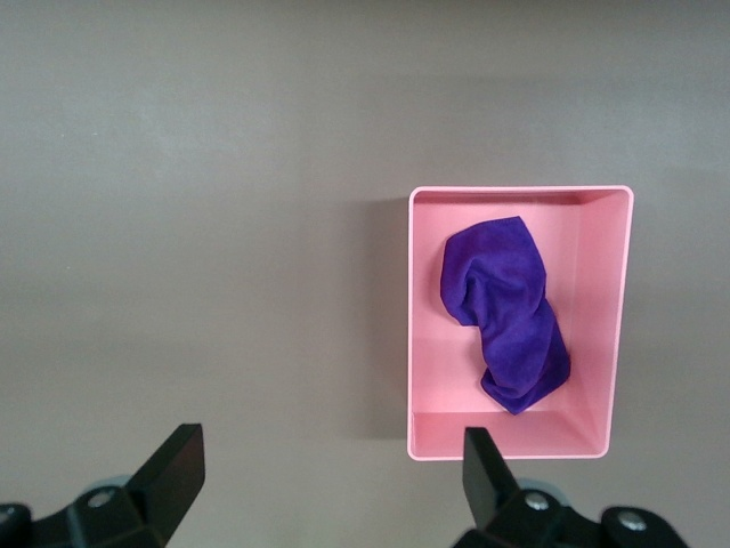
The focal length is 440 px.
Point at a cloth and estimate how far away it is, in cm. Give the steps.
Location: (493, 274)
Endpoints: (468, 229), (545, 396)
Span in pixels = sqrt((545 - 468)^2 + (396 - 229)^2) = 184 px
True span: about 25.4 cm
Distance from the camera = focal length * true span / span in pixels = 440 * 25.4 / 184 = 60.7 cm
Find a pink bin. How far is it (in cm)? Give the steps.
Location: (578, 225)
Endpoints: (408, 322), (619, 323)
Span in pixels = sqrt((619 - 408)^2 + (323 - 322)^2) = 211 px
True span: about 25.2 cm
Distance from the camera = focal length * true span / span in pixels = 440 * 25.2 / 211 = 52.5 cm
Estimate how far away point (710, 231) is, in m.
0.575
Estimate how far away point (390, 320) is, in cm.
59.9
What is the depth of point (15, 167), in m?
0.563
